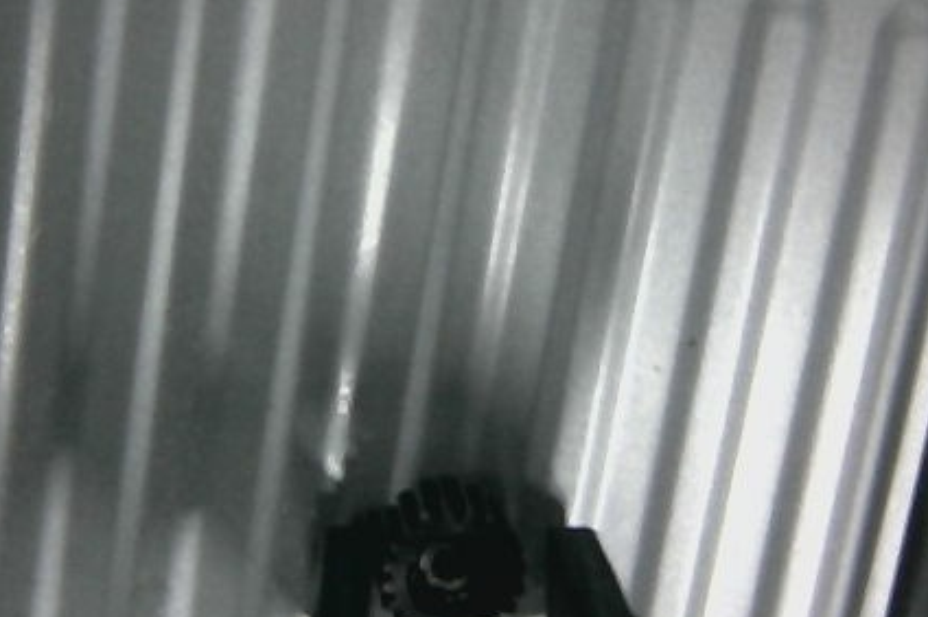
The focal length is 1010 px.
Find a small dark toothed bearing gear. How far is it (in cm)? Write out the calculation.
Location: (451, 574)
Opposite edges: (386, 560), (522, 560)
Span in the image = 522 - 386 = 136 px
Real span ~ 2.0 cm
Distance = focal length * real span / span in the image = 1010 * 2.0 / 136 = 14.9 cm
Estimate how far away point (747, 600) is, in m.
0.162
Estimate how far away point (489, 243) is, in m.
0.151
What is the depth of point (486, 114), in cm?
14.8
